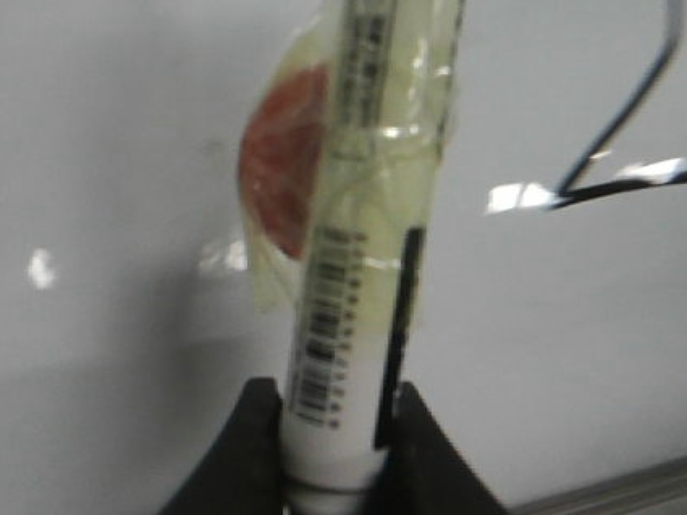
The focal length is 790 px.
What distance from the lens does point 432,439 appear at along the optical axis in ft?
0.315

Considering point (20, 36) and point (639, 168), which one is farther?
point (639, 168)

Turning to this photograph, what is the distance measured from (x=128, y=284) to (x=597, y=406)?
0.113 m

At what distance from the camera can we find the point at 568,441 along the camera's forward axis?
0.189 m

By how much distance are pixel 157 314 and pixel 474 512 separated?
0.083m

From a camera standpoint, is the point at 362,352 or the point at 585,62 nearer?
the point at 362,352

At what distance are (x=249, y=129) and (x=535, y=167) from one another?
3.41 inches

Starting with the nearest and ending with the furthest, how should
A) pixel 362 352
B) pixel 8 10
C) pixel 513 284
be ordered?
pixel 362 352
pixel 8 10
pixel 513 284

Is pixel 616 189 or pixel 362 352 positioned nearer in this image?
pixel 362 352

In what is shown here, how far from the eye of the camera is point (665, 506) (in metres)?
0.199

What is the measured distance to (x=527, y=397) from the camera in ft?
0.603

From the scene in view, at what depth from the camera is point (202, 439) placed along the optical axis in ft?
0.502

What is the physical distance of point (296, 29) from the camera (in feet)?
0.518

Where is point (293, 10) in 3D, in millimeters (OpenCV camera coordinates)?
(-10, -50, 158)

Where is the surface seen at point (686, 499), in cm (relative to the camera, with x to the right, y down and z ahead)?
(8.4, 5.9, 20.2)

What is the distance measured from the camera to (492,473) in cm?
18.1

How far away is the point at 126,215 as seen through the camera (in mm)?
145

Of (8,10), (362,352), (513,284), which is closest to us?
(362,352)

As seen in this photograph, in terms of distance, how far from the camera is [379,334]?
94 mm

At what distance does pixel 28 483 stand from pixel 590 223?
132mm

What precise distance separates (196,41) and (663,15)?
12.0cm

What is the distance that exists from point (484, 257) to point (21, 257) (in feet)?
0.315

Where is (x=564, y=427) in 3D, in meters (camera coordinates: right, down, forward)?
(0.051, 0.039, 0.188)
